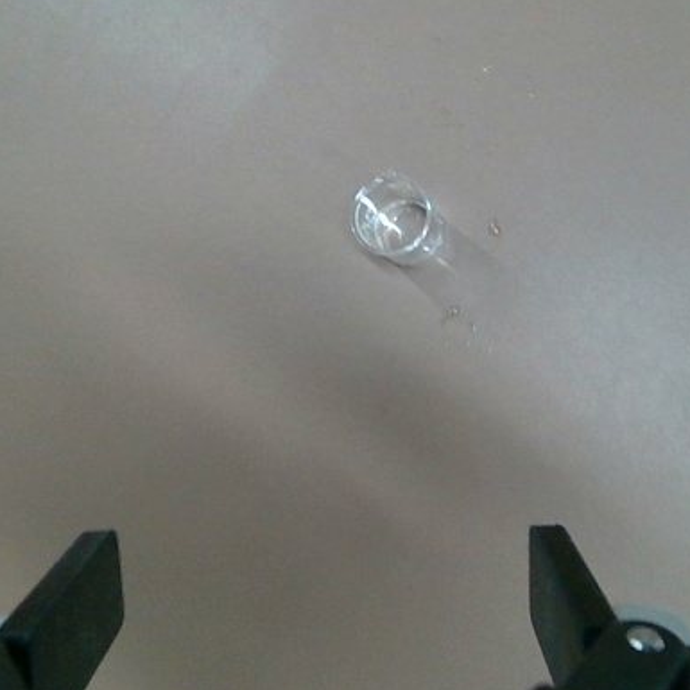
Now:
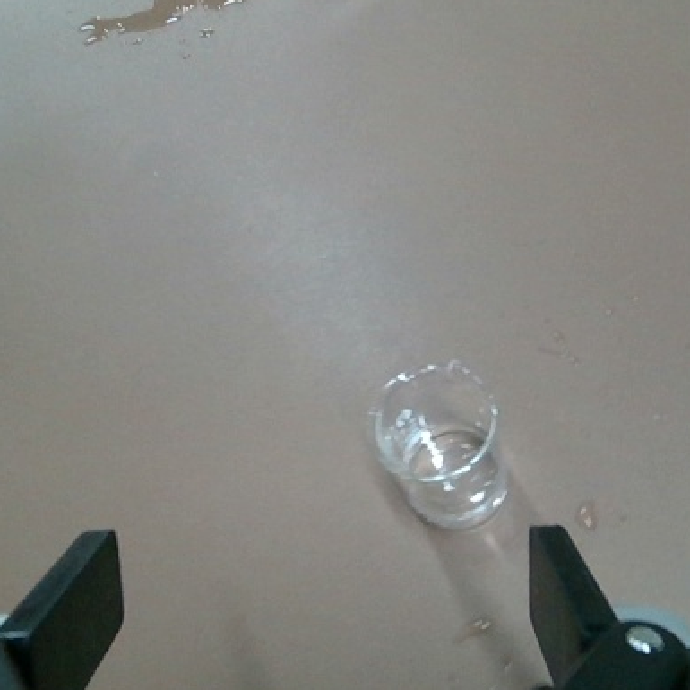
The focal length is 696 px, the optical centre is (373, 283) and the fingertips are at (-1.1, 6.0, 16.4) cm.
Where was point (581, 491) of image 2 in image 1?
[487, 213]
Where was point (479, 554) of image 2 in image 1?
[438, 272]
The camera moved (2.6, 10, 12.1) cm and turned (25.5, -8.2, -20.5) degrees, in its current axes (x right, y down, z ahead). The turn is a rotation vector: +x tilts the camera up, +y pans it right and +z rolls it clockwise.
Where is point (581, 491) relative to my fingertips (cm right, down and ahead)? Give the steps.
Same point in image 1: (487, 213)
Lens distortion: small
Corrected for the turn = (487, 213) rotated by (-25.5, 8.2, 20.5) degrees = (564, 601)
Disparity in y = 601 - 491 = 110 px
Pixels from centre = 601 - 283 = 318 px
Depth = (focal length · move down - pixels from centre · move ahead) / disparity = (696 · 10 - 318 · 12.1) / 110 = (6960 - 3847.8) / 110 = 3112.2 / 110 = 28.3 cm
Right of the camera = (x - centre x) · depth / focal length = (581 - 373) · 28.3 / 696 = 8.5 cm
Down from the camera = (y - centre y) · depth / focal length = (491 - 283) · 28.3 / 696 = 8.5 cm
From the fingertips = (right, down, depth) - fingertips = (8.5, 8.5, 28.3) - (-1.1, 6.0, 16.4) = (9.6, 2.5, 11.9) cm
Is that point where the fingertips would close? no
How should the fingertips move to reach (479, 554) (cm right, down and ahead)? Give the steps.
Same point in image 1: (438, 272)
Lens distortion: small
Corrected for the turn = (438, 272) rotated by (-25.5, 8.2, 20.5) degrees = (492, 647)
Disparity in y = 647 - 554 = 93 px
Pixels from centre = 647 - 283 = 364 px
Depth = (focal length · move down - pixels from centre · move ahead) / disparity = (696 · 10 - 364 · 12.1) / 93 = (6960 - 4404.4) / 93 = 2555.6 / 93 = 27.5 cm
Right of the camera = (x - centre x) · depth / focal length = (479 - 373) · 27.5 / 696 = 4.2 cm
Down from the camera = (y - centre y) · depth / focal length = (554 - 283) · 27.5 / 696 = 10.7 cm
From the fingertips = (right, down, depth) - fingertips = (4.2, 10.7, 27.5) - (-1.1, 6.0, 16.4) = (5.3, 4.7, 11.1) cm
Is that point where the fingertips would close? no
